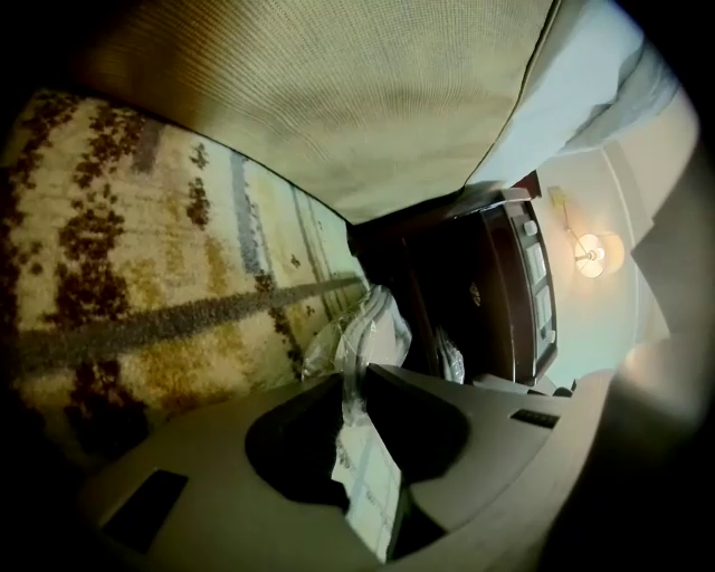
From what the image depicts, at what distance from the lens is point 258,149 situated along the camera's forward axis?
10.9 centimetres

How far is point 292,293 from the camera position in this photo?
144mm

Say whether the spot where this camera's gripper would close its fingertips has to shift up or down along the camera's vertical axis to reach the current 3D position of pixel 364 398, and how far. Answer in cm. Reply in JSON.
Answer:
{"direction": "down", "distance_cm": 2.4}

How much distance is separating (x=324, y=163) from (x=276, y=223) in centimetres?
8.2

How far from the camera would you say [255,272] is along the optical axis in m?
0.110

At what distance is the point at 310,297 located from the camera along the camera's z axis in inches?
6.64

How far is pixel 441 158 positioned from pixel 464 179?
0.460ft

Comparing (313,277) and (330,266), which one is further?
(330,266)

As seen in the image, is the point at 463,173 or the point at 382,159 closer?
the point at 382,159

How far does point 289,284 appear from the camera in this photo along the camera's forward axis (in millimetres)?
145

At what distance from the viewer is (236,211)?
103mm

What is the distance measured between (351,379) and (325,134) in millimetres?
190

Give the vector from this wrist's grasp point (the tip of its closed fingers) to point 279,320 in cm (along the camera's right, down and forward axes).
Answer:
(-6.3, -2.5, 1.0)

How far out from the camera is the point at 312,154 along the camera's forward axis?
0.451 feet

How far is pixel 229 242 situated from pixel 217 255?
14 millimetres

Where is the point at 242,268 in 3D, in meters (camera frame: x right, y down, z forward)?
(-0.072, -0.009, 0.100)

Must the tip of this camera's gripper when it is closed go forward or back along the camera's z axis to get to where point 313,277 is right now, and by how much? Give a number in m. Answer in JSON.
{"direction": "forward", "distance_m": 0.078}

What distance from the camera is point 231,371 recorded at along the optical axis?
71mm

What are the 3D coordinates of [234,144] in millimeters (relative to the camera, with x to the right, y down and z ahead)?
(-94, -109, 95)

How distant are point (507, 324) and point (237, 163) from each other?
52.7 cm

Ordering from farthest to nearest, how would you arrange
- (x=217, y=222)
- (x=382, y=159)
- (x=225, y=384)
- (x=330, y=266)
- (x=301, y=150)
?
1. (x=330, y=266)
2. (x=382, y=159)
3. (x=301, y=150)
4. (x=217, y=222)
5. (x=225, y=384)

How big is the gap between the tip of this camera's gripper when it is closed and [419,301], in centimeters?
28.5

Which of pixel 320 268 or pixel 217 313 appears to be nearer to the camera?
pixel 217 313

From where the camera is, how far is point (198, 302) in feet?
0.217

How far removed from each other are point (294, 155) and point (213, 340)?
161 mm

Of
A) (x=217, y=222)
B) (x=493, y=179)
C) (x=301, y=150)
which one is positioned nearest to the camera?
(x=217, y=222)

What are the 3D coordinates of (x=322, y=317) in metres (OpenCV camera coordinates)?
(-0.033, 0.039, 0.180)
